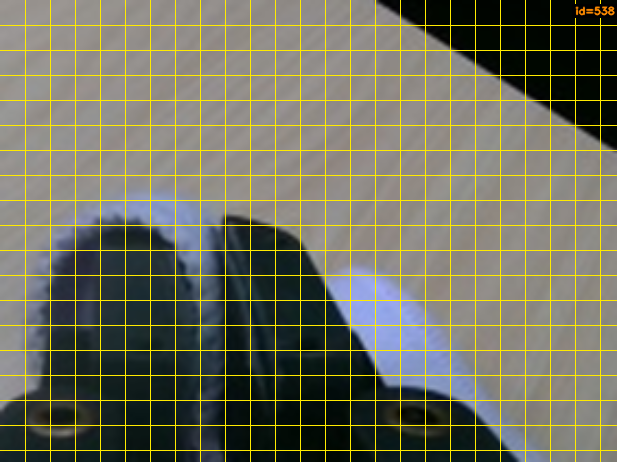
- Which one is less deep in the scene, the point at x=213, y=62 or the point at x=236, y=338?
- the point at x=236, y=338
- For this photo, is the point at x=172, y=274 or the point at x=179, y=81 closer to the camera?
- the point at x=172, y=274
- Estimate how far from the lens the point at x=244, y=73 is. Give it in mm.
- 396 millimetres
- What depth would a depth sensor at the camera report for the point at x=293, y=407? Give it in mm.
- 79 millimetres
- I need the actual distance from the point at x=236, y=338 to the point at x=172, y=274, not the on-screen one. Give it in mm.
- 11 millimetres
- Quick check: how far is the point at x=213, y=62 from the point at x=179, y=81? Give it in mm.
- 28 millimetres
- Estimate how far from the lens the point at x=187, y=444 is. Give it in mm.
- 85 millimetres
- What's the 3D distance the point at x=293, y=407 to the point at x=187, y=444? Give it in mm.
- 14 millimetres
